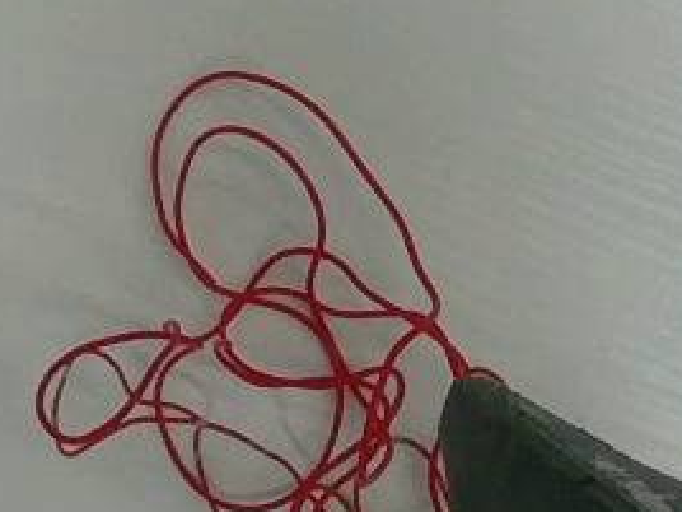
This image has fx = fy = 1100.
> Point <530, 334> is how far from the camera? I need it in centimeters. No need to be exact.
Approximately 28 cm.
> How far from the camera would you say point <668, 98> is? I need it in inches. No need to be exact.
The camera is 11 in from point <668, 98>.
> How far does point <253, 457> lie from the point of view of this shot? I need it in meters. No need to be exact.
Looks like 0.29 m.
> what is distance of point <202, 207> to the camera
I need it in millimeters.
It's roughly 286 mm from the lens.
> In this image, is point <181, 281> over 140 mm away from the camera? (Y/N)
Y
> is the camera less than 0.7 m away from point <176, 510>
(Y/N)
Y
